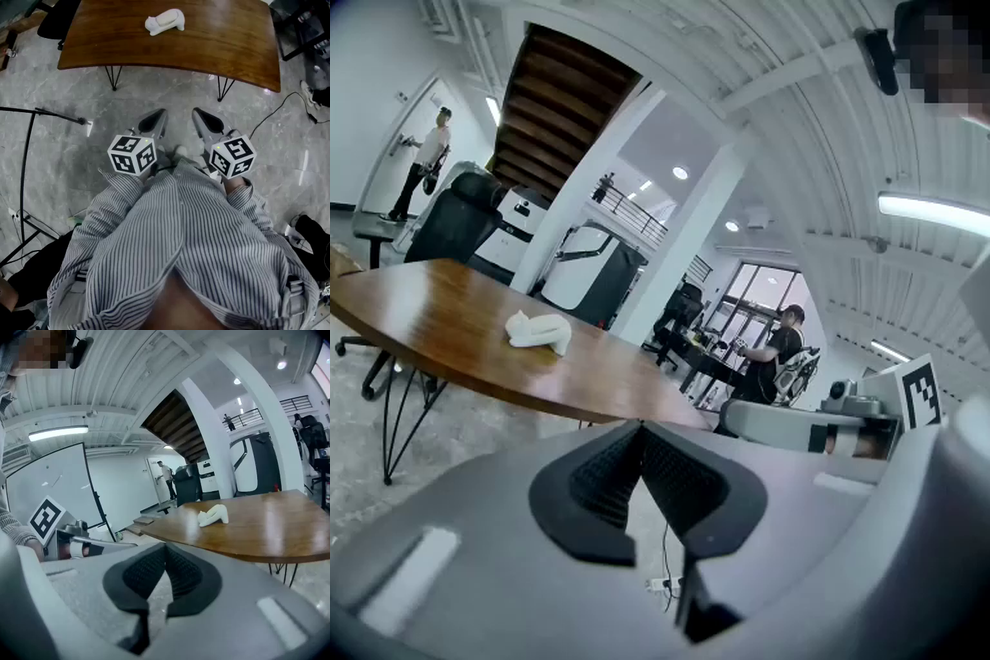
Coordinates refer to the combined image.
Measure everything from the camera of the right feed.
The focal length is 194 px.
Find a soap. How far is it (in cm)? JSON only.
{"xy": [539, 334], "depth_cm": 42.1}
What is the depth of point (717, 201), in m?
1.343
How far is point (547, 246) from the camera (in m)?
1.420
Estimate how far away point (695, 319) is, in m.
2.515
